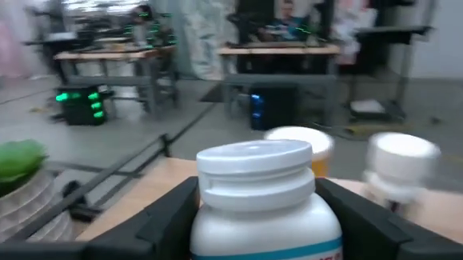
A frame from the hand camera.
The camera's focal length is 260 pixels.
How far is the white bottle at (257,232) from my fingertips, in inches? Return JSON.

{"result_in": 1.5}

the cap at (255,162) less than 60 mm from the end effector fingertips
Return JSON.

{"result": true}

